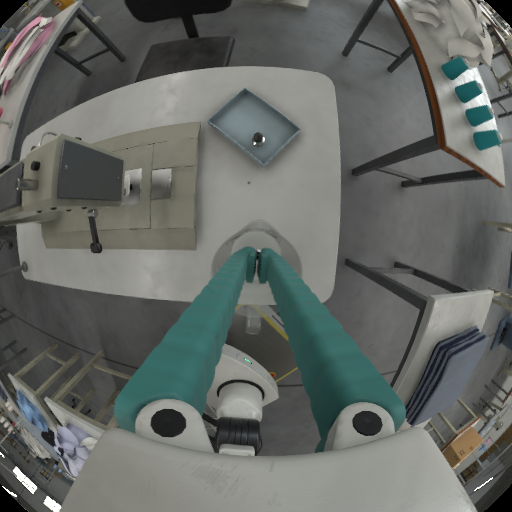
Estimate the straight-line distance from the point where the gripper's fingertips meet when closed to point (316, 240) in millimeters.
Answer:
161

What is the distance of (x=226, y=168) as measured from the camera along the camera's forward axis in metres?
0.373

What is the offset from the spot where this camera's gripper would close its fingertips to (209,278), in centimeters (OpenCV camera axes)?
(-9.7, 3.4, 11.1)

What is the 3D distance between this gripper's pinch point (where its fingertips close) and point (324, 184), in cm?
21.9

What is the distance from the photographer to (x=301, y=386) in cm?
137.8

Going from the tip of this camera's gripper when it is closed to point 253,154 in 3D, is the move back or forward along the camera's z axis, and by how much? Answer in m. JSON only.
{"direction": "forward", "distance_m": 0.063}

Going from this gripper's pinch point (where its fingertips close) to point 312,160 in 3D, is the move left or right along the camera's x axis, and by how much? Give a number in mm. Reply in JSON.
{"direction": "right", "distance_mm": 111}

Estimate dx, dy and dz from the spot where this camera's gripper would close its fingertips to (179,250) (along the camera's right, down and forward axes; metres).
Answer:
(-0.158, -0.023, 0.100)

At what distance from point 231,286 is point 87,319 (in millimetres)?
1857

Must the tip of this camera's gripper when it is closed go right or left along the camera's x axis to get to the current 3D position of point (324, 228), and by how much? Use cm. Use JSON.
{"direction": "right", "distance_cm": 13.6}

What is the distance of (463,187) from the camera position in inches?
42.44

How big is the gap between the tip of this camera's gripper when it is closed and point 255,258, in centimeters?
1.7

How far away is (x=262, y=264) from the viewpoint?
26.8 cm

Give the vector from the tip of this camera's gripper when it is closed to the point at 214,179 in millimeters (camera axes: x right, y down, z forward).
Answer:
(-82, -160, 75)

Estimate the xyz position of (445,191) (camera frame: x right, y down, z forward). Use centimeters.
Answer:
(150.5, -51.2, 109.2)

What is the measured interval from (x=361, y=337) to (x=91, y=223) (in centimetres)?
160.7

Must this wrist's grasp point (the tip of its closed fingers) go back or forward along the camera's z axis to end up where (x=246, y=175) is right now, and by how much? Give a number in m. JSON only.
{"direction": "forward", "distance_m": 0.074}

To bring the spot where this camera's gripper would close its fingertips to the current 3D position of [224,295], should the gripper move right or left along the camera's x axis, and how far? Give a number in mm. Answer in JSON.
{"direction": "left", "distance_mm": 23}

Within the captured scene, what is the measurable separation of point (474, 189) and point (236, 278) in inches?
92.11

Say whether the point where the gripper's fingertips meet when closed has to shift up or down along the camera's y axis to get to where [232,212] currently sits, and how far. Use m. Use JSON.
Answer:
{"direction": "up", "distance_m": 0.096}
